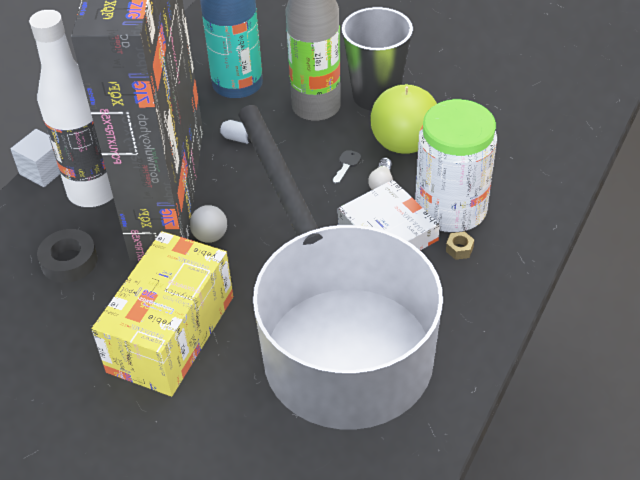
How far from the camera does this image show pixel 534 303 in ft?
3.277

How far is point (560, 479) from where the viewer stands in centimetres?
153.3

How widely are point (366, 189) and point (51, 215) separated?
35.2 cm

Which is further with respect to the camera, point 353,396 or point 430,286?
point 430,286

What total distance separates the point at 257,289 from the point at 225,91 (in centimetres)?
40.0

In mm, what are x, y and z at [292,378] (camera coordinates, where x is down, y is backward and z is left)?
(122, -872, 24)

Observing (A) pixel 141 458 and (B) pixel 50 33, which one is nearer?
(A) pixel 141 458

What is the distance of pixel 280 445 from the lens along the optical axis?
899 mm

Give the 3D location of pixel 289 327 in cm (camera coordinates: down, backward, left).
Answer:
(8.7, -98.3, 3.0)

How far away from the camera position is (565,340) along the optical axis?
1.708 metres

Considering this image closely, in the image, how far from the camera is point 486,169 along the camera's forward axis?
3.299 feet

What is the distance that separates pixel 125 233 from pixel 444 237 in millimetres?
336

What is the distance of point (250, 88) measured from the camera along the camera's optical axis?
1223 millimetres

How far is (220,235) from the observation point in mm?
1051

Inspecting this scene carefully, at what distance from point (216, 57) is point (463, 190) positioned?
36.3 centimetres

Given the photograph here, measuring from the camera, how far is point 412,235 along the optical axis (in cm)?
102.8

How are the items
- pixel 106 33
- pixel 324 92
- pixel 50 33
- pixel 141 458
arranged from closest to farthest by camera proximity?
pixel 106 33 → pixel 141 458 → pixel 50 33 → pixel 324 92
